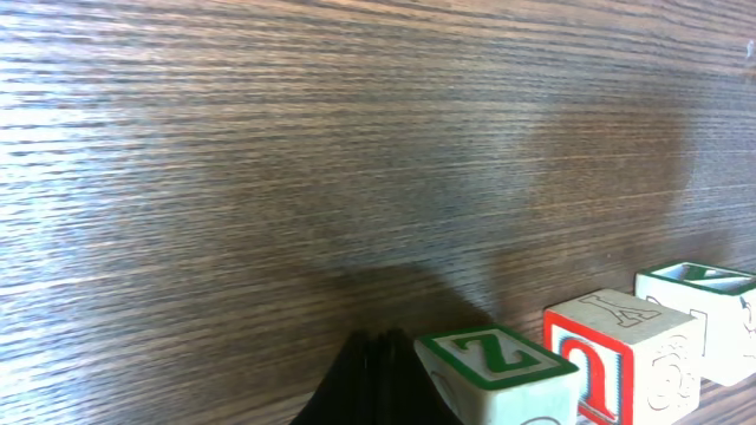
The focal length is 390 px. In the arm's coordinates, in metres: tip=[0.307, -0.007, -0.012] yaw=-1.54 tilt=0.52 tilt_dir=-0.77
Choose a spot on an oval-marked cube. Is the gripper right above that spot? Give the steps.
Oval-marked cube: at (710, 291)
Where the gripper would land: (368, 340)
Error right in the image ≈ 0.110 m
Error up in the image ≈ 0.008 m
Image right, in the arm's axes = (cos(yaw), sin(yaw)) = (cos(-1.54), sin(-1.54)) = (0.031, -1.000)
Image up, in the arm's axes = (-sin(yaw), cos(yaw)) = (1.000, 0.031)
Move = error right × image right + error up × image up = 0.110 × (0.031, -1.000) + 0.008 × (1.000, 0.031) = (0.011, -0.110) m
Goal = tip + move = (0.307, -0.007) + (0.011, -0.110) = (0.318, -0.117) m
Length of the move = √(0.011² + (-0.110)²) = 0.111 m
Lined up (within 0.02 m)? 0.111 ≥ 0.02, so no
